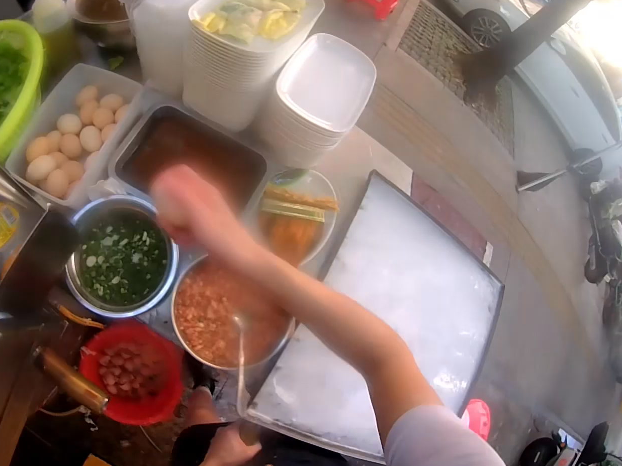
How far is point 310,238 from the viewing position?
1.856 feet

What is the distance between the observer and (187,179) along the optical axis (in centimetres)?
29.1

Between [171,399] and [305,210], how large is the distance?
79.7cm

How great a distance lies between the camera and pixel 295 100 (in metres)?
0.452

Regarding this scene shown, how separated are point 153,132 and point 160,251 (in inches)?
8.94

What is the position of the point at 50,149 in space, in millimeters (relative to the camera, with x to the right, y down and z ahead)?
(-457, -155, 392)

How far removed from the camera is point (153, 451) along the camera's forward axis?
96.1cm

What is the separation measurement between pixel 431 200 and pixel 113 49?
0.853 meters

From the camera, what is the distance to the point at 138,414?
2.788 ft

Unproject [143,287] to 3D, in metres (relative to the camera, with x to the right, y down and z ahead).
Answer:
(-0.268, 0.090, 0.443)

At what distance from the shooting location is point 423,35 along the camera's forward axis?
274.0 cm

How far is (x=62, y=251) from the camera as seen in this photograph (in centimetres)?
35.4

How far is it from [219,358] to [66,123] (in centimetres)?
50.4

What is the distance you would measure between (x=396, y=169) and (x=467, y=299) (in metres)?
0.372

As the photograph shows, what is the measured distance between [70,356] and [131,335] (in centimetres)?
24.3

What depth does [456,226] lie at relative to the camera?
2.499ft

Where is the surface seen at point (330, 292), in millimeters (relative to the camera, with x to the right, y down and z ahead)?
(22, 64, 334)

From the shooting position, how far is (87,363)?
2.424 ft
